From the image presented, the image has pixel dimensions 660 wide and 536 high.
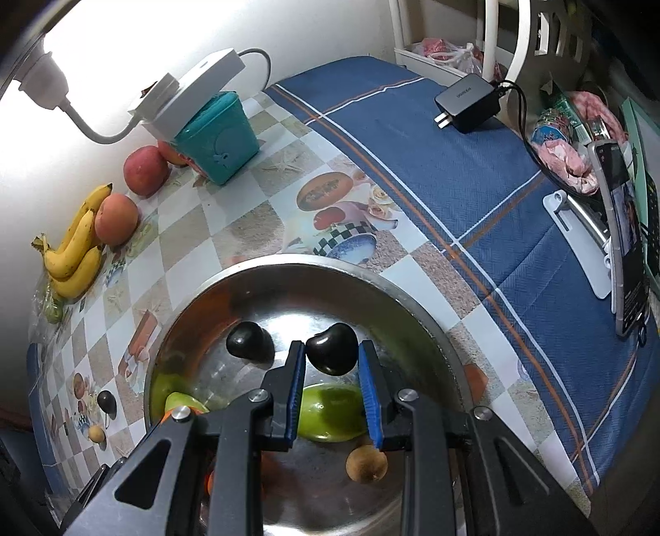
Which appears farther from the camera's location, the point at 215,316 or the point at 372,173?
the point at 372,173

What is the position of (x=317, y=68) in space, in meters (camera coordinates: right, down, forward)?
(-0.019, -0.386, 0.332)

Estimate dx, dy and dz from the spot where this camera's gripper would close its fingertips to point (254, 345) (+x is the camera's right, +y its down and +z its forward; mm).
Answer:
(-52, 6, 35)

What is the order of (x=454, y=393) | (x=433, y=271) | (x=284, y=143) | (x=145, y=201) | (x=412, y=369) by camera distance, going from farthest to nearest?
(x=145, y=201)
(x=284, y=143)
(x=433, y=271)
(x=412, y=369)
(x=454, y=393)

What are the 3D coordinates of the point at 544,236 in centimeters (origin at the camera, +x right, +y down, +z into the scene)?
(18.9, -4.1, 15.9)

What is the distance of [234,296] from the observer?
0.177 meters

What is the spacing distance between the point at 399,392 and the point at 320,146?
245 mm

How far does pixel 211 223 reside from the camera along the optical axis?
0.235m

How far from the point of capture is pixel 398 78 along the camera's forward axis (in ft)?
0.906

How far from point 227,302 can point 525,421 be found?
0.239 m

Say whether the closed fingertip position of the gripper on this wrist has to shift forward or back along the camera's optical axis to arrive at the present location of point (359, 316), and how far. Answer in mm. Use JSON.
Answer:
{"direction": "forward", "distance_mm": 36}

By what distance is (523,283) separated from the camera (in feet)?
0.500

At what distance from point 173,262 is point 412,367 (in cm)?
24.3

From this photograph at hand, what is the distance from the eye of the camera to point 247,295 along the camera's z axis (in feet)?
0.586

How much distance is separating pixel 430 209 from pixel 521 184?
111 millimetres

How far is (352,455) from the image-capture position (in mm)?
126

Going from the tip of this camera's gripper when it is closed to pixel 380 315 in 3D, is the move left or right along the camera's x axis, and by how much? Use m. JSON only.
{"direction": "right", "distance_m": 0.031}

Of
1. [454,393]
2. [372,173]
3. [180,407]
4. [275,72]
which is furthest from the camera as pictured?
[275,72]

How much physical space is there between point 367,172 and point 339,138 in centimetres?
6.4

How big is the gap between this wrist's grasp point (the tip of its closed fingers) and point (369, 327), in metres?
0.043

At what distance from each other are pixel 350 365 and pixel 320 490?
108 millimetres

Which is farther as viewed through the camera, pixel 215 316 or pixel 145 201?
pixel 145 201

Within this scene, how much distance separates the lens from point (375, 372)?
3.66 inches

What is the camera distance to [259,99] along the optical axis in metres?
0.321

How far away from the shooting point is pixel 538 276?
15.1 cm

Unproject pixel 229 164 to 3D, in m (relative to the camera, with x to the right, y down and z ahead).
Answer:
(-0.108, -0.130, 0.239)

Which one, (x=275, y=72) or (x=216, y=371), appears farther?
(x=275, y=72)
